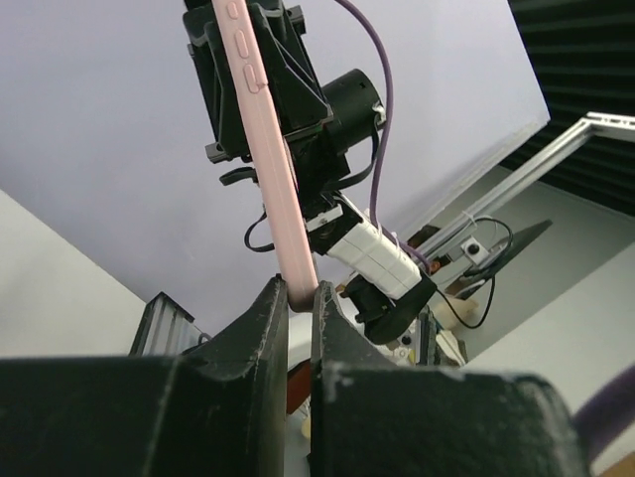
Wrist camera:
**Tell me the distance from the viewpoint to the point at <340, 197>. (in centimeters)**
37.6 centimeters

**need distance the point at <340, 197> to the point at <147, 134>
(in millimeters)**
457 millimeters

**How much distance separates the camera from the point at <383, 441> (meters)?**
0.030 meters

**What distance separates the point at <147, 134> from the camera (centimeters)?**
67.3 centimeters

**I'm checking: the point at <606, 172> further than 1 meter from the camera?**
yes

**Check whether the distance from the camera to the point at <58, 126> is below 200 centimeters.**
yes

